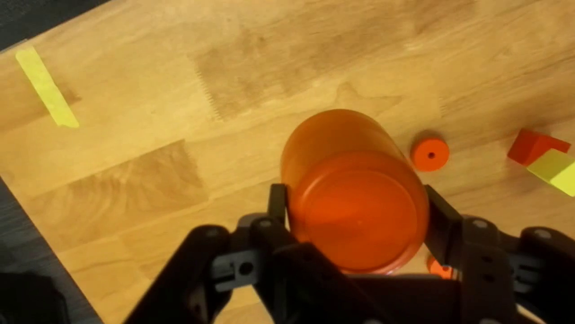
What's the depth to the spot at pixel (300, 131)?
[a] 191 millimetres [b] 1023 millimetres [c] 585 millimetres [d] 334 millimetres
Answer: [a] 191 millimetres
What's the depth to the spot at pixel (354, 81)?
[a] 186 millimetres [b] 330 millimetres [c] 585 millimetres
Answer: [b] 330 millimetres
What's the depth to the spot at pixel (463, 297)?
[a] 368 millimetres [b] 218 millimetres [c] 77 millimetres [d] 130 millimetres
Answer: [c] 77 millimetres
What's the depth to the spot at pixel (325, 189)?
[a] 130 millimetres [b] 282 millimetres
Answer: [a] 130 millimetres
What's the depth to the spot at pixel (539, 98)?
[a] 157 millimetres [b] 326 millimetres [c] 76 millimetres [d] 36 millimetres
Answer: [b] 326 millimetres
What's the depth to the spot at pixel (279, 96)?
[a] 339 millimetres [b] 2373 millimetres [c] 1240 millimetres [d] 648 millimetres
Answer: [a] 339 millimetres
